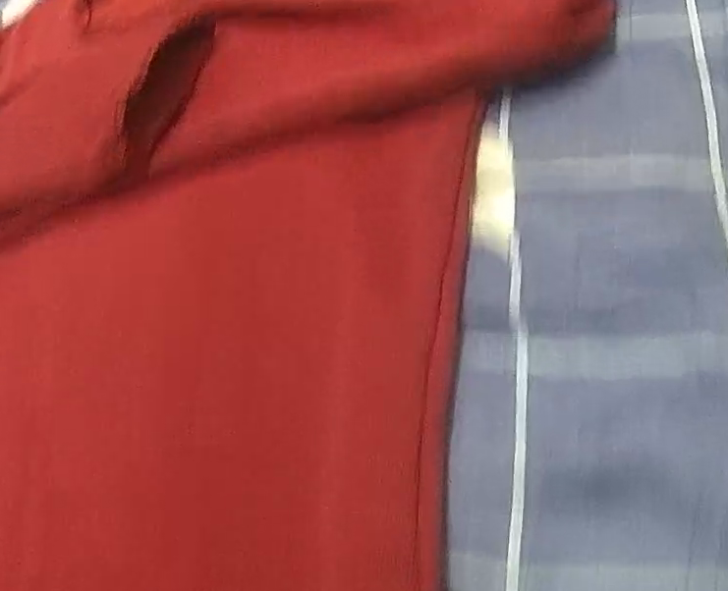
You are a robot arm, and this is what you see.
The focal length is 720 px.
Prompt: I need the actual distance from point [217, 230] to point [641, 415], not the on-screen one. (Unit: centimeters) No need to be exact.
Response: 18 centimeters.

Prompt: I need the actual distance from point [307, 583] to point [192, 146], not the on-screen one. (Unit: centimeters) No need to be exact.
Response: 20 centimeters.

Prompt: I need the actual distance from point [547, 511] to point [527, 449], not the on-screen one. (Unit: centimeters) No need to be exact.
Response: 2 centimeters.

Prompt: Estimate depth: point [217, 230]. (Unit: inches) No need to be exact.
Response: 11 inches.

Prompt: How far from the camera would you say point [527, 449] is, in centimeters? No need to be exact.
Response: 21 centimeters.

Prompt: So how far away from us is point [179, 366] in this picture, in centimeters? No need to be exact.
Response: 27 centimeters.

